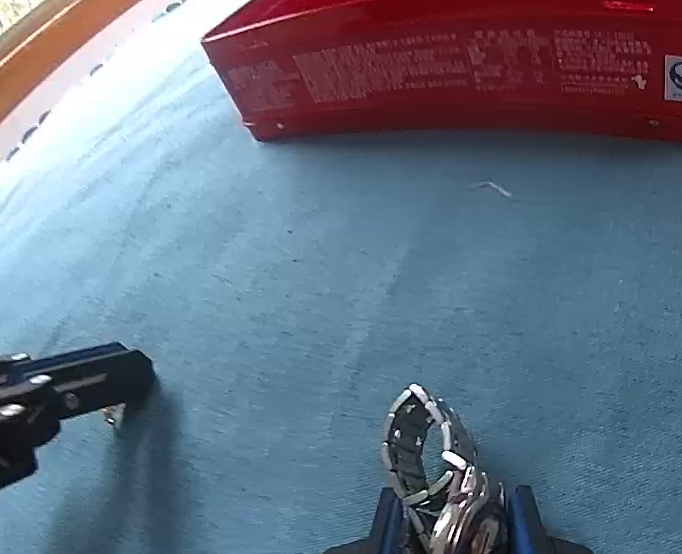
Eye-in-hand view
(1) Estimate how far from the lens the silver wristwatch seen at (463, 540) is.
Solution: I'd say 9.3 centimeters.
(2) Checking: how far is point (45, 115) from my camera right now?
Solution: About 66.5 centimeters.
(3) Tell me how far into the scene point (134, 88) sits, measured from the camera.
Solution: Estimated at 50.5 centimeters.
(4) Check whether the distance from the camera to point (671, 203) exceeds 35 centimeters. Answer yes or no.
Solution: No.
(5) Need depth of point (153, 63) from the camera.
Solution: Depth: 54.7 centimeters.
